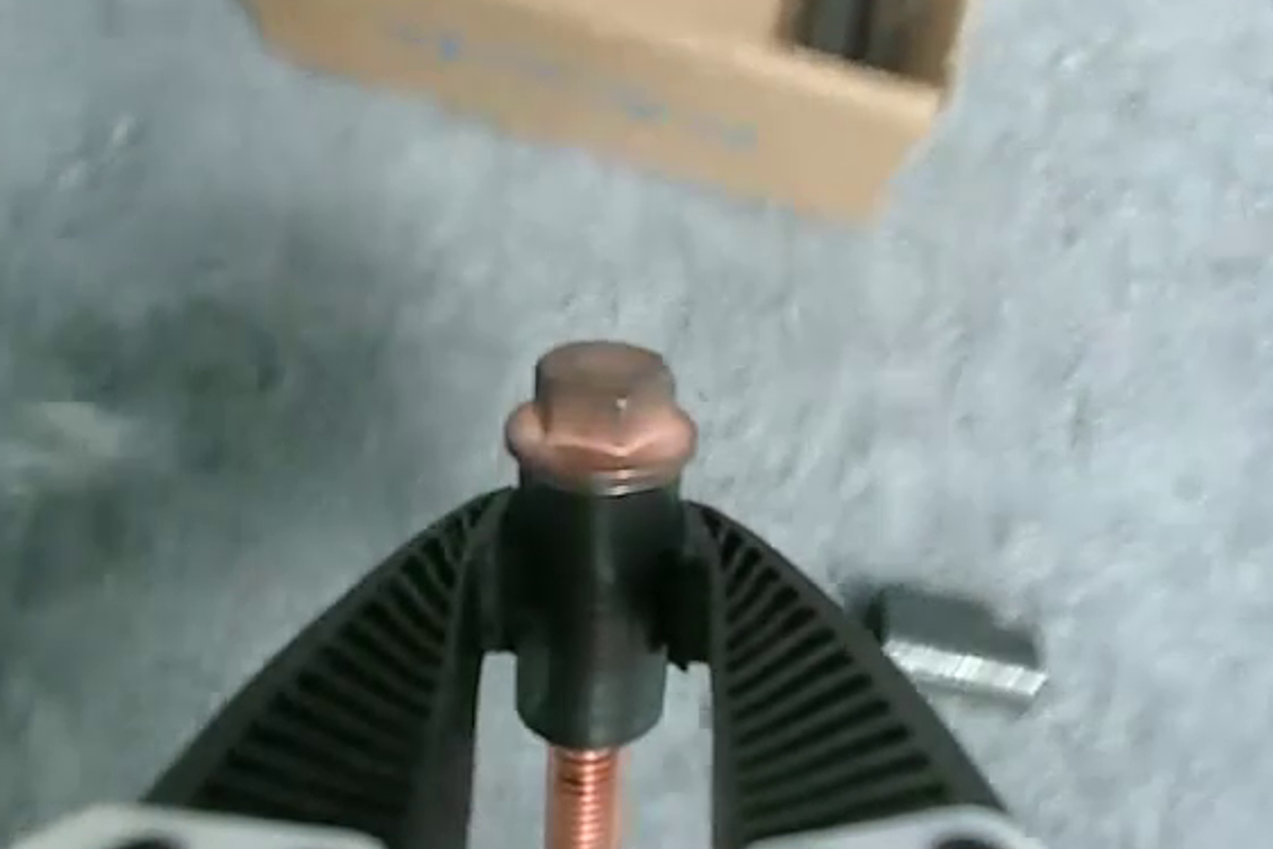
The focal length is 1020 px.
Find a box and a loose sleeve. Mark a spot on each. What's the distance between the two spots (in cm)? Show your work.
Box: pixel (584, 69), depth ≈ 22.1 cm
Loose sleeve: pixel (956, 641), depth ≈ 21.1 cm
Gap in the image plane ≈ 14.3 cm
Depth gap = 22.1 − 21.1 = 1.0 cm
Distance = √(gap in the image plane² + depth gap²) = √(14.3² + 1.0²) = 14.3 cm
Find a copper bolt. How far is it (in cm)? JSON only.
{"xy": [602, 423], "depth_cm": 10.8}
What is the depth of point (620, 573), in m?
0.112
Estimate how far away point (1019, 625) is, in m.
0.223
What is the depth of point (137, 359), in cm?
22.3
